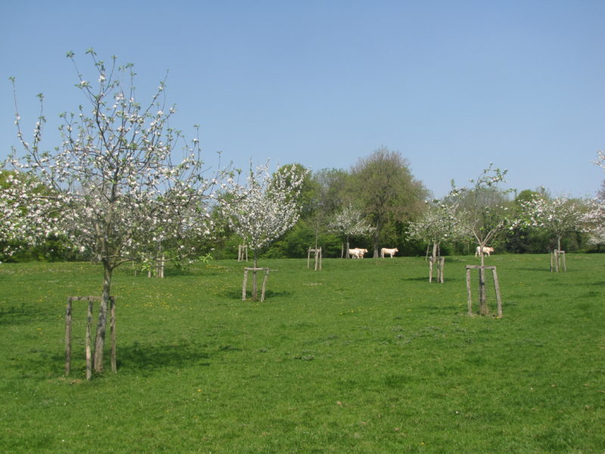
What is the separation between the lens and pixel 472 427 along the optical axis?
32.2 ft

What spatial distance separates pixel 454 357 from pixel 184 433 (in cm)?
829

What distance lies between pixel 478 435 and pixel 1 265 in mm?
45932

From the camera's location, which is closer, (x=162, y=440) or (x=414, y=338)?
(x=162, y=440)

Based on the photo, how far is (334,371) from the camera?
14094mm

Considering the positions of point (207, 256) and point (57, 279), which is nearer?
point (207, 256)

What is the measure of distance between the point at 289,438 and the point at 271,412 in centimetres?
156

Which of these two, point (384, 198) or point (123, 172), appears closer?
point (123, 172)

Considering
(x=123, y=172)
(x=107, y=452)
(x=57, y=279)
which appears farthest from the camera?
(x=57, y=279)

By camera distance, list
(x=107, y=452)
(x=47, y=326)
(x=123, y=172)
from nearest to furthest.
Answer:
(x=107, y=452) → (x=123, y=172) → (x=47, y=326)

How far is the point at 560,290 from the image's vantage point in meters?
29.4

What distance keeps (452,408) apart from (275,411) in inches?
147

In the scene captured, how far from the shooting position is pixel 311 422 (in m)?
10.4

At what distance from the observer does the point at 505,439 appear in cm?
913

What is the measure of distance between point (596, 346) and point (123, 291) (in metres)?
25.2

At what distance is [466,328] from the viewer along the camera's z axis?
1905 cm

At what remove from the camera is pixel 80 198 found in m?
13.7

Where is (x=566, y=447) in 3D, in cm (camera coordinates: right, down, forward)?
(433, 361, 859)

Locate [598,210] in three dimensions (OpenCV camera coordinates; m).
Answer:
(18.62, -1.02, 32.97)

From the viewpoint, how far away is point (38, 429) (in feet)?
33.4

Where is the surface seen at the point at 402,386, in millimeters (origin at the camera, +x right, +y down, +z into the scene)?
(2429, 3858, 12703)

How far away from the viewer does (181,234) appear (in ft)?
48.4

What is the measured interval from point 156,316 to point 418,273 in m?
28.8
